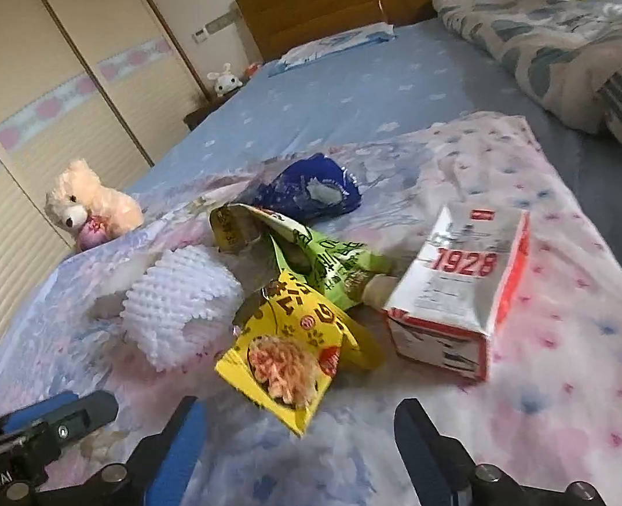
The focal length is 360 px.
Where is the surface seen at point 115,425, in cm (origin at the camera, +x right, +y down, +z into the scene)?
(-13.3, 11.2, 19.3)

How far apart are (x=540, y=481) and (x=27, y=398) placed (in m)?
0.45

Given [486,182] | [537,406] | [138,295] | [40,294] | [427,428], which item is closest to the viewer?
[427,428]

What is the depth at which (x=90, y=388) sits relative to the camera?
240mm

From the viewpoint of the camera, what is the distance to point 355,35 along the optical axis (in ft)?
5.38

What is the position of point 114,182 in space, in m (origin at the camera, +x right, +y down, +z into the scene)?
(-1.041, -0.414, 1.697)

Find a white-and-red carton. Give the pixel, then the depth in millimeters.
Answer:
(458, 289), 139 millimeters

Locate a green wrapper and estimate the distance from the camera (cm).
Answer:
[324, 260], 19.3 cm

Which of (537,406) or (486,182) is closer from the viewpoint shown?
(537,406)

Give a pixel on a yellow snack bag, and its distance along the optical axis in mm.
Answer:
(295, 352), 138 mm

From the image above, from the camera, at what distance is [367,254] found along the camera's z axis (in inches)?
8.03

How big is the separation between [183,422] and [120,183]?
1.97m

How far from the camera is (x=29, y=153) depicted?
122.5cm

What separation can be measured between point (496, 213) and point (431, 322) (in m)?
0.08

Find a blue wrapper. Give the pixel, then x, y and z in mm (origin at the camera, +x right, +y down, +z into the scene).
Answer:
(306,189), at (-3, -46, 255)

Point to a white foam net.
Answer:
(179, 305)

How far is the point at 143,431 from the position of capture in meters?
0.18

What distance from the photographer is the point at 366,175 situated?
1.000 feet

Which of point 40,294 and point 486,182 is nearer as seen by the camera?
point 486,182

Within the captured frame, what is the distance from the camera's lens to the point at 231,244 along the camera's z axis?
0.22 meters

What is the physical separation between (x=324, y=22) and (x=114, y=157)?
142.8 cm

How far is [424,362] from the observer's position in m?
0.15

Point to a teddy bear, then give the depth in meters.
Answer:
[90,202], 0.537 meters
